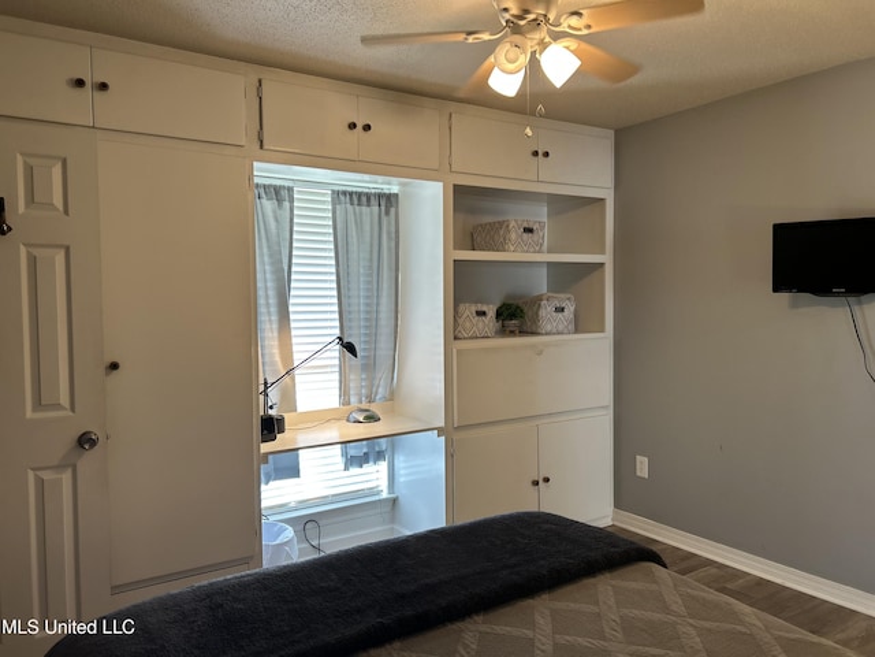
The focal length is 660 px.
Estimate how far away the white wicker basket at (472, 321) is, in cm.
336.7
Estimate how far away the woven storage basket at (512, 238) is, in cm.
353.3
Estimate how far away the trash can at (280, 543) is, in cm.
297.5
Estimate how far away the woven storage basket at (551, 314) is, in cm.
368.8
